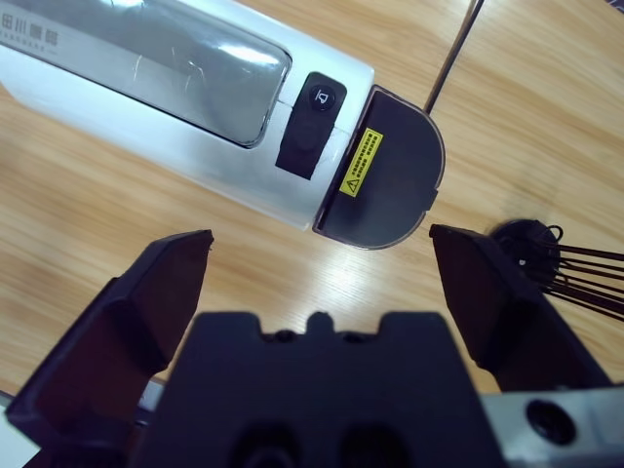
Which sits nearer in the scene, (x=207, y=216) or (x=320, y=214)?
(x=320, y=214)

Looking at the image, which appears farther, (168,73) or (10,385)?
(10,385)

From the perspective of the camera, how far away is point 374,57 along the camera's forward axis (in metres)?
0.344

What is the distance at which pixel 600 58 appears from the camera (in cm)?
35.6

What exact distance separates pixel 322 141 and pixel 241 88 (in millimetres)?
45

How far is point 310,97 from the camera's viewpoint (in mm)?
139

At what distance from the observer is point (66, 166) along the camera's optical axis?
343 mm

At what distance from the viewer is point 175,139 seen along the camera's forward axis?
0.150 m

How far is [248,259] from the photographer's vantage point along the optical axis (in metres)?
0.369

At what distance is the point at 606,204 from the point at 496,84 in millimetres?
226

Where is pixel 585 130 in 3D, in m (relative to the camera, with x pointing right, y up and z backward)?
(0.347, 0.153, -0.368)

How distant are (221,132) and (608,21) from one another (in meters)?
0.531

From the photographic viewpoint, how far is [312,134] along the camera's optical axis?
14.2 centimetres

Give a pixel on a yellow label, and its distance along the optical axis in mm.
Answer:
(361,162), 196 mm

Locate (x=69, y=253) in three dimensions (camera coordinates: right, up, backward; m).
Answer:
(-0.312, -0.009, -0.357)

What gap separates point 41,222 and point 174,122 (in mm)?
343

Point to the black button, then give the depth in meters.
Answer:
(322, 97), 0.139 meters

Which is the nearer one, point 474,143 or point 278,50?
point 278,50

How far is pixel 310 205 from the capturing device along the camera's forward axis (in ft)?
0.531
